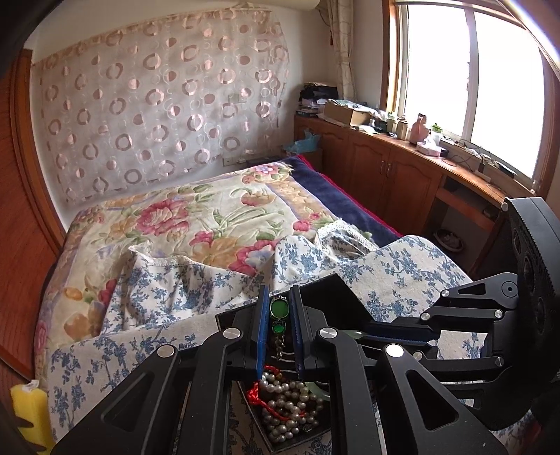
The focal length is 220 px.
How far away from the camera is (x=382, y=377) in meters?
0.058

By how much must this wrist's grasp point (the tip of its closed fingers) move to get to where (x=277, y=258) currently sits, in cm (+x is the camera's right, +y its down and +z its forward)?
(-0.6, 1.8, 44.2)

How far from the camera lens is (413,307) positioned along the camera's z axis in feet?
0.782

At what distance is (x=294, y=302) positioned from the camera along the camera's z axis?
0.341ft

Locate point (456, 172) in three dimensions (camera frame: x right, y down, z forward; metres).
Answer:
(0.965, -0.358, 0.842)

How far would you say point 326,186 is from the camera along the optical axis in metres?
1.111

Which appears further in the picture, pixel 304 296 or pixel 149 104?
pixel 149 104

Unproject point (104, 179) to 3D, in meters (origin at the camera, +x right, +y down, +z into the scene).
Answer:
(-1.512, -0.508, 1.353)

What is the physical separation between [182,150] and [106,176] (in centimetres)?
73.7

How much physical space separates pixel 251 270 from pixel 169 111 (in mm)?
1567

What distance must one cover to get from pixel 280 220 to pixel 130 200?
0.865 m

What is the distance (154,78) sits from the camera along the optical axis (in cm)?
112.1

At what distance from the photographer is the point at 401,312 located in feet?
0.770

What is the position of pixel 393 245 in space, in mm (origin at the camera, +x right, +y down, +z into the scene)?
(195, 12, 333)

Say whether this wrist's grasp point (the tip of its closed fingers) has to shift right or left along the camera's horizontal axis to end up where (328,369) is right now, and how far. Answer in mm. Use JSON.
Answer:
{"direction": "right", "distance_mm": 18}

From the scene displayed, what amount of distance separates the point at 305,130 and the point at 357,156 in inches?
26.57

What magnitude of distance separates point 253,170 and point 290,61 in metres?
1.316

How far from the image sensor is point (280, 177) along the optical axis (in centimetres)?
120.3

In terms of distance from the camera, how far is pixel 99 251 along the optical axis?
0.669 meters

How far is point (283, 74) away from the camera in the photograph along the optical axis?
1578 millimetres

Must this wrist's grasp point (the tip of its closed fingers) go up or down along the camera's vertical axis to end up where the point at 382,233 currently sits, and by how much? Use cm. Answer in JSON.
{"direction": "up", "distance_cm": 5.5}

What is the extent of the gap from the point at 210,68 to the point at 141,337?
190.9 centimetres

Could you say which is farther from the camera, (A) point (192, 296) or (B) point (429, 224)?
(B) point (429, 224)

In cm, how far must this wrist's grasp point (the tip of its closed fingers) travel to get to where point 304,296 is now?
8.3

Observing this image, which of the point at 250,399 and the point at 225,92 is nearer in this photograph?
the point at 250,399

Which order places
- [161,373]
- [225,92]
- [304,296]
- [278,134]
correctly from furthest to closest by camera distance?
1. [278,134]
2. [225,92]
3. [304,296]
4. [161,373]

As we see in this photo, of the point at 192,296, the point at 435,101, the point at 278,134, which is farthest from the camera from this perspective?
the point at 278,134
